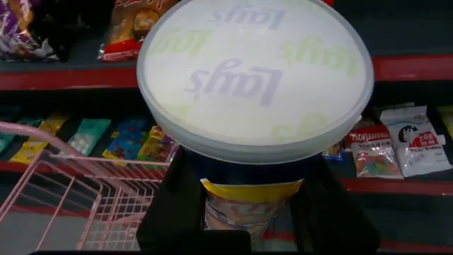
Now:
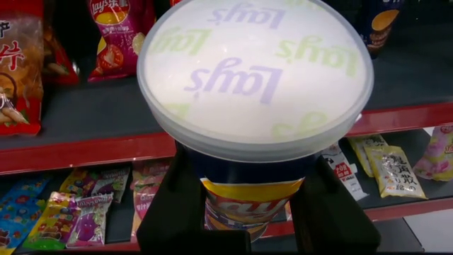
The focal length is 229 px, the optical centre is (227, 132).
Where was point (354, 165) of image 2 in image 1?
[442, 136]
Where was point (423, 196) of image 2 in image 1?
out of view
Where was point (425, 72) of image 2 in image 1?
out of view
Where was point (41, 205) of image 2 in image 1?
[144, 135]
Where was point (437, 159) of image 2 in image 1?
out of view
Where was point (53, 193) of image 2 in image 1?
[153, 127]
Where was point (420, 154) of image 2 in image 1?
out of view
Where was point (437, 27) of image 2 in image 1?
out of view
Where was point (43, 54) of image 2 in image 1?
out of view
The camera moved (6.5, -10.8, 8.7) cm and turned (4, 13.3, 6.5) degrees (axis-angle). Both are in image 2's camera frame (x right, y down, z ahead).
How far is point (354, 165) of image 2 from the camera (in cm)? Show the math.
In image 1: (442, 136)
Lens distortion: small
Without the rotation = (442, 136) rotated by (-4, -13.3, -6.5) degrees = (359, 132)
Parallax in y = 132 - 165 = -33 px
Pixels from centre = 132 - 132 = 0 px
Depth = (focal length · move down - pixels from centre · move ahead) / parallax = (229 · (-10.8) - 0 · 8.7) / (-33) = (-2473.2 - 0) / (-33) = -2473.2 / (-33) = 74.9 cm
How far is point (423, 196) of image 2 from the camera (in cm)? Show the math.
In image 1: out of view, so can't triangulate
Depth ≈ 70.1 cm
